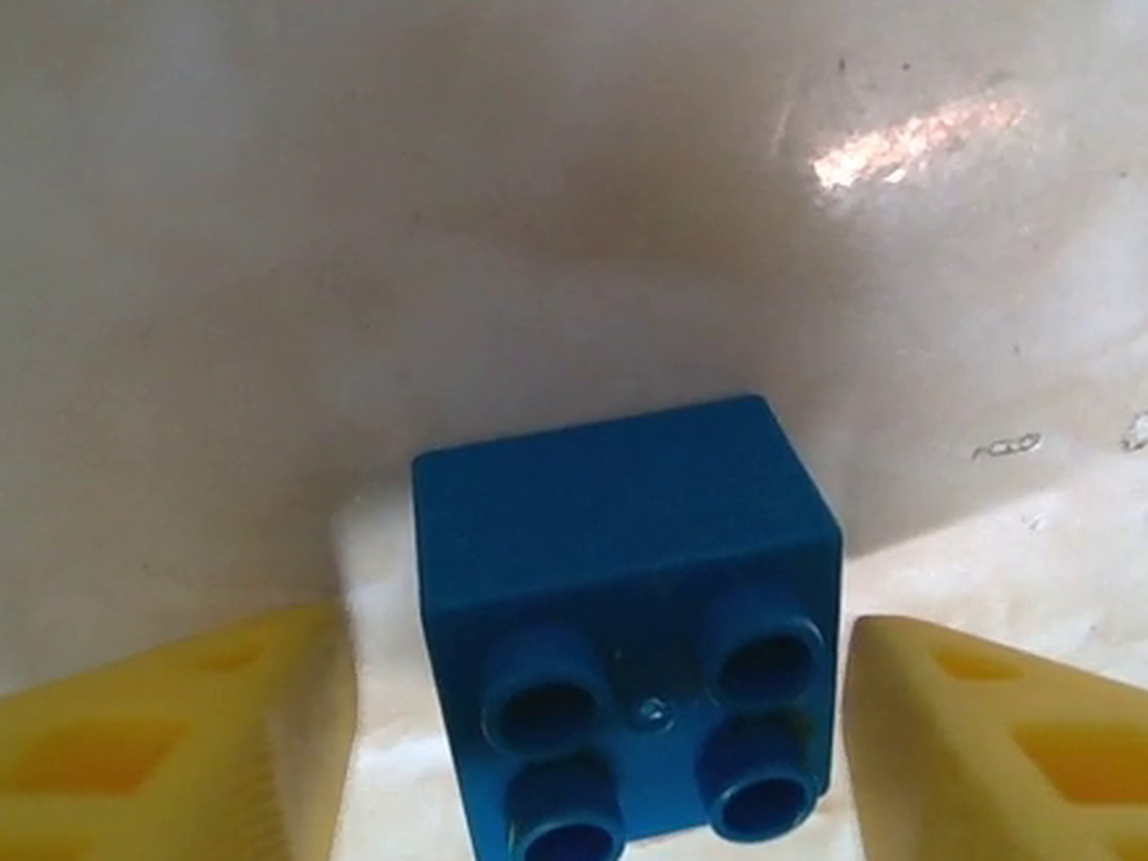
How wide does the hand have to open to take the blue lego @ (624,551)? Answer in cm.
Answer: approx. 3.1 centimeters
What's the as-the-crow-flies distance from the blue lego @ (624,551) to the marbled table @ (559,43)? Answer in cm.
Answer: approx. 3.7 centimeters
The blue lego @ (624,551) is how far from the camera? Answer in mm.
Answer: approx. 76 millimeters
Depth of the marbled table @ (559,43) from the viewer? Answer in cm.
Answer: approx. 7.4 centimeters
